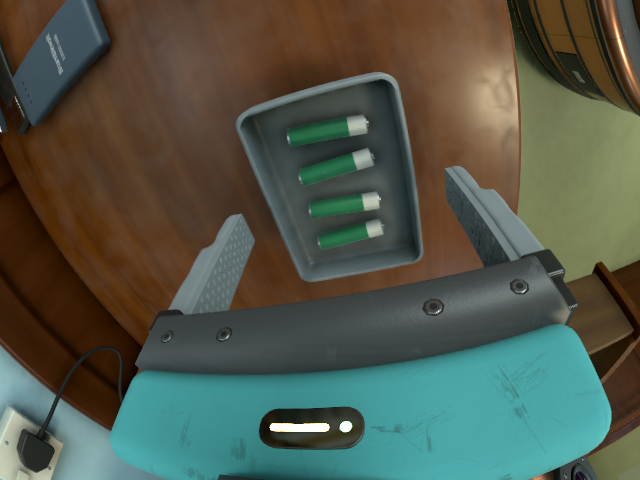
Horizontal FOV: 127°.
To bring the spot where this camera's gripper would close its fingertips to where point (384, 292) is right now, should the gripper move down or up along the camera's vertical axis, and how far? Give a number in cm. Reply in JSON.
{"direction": "down", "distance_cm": 3.0}

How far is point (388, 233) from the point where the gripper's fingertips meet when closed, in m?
0.06

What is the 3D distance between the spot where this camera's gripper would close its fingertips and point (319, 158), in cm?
3.5

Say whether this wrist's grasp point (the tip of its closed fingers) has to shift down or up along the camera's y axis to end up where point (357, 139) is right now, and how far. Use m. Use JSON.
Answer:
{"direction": "up", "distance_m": 0.039}

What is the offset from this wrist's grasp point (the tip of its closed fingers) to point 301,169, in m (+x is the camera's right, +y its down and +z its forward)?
(-0.023, -0.023, 0.012)

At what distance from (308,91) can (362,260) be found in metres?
0.12

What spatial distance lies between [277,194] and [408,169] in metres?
0.08

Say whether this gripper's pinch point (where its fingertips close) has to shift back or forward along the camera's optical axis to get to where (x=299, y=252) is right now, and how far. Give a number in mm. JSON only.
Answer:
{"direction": "forward", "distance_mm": 46}

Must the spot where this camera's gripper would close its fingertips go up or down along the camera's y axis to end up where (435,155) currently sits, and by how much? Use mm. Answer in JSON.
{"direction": "up", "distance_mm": 44}

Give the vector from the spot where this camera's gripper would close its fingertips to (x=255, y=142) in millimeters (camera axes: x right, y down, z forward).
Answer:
(-49, -37, 3)

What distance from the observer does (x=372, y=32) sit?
14.9cm

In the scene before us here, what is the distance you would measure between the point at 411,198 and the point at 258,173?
89mm

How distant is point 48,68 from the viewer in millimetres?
136

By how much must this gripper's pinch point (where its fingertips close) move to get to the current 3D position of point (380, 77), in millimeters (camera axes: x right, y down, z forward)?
(16, -58, -32)

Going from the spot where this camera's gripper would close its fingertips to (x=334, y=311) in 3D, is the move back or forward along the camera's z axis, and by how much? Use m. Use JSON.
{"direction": "back", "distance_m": 0.087}

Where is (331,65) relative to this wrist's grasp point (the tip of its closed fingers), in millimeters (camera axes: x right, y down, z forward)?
(-5, -96, 13)

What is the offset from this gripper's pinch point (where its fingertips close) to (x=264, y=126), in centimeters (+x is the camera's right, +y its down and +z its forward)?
(-4.4, -4.7, 0.4)

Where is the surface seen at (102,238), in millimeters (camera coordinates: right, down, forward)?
(-249, -2, 264)

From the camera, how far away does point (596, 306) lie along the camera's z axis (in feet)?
1.04

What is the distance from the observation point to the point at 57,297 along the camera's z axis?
0.28 m
